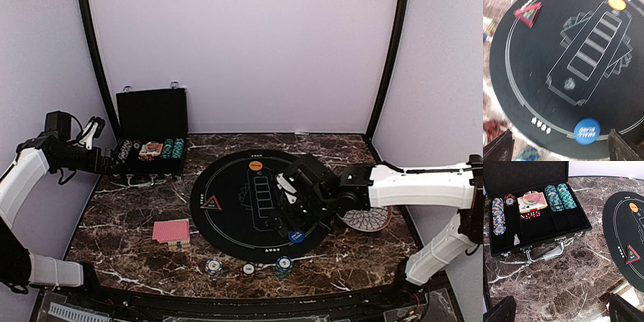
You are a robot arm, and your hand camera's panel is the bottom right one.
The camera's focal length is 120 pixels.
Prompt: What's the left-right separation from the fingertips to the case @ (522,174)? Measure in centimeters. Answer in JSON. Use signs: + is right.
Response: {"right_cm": -12.8}

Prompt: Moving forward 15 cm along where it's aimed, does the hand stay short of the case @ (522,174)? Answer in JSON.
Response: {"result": true}

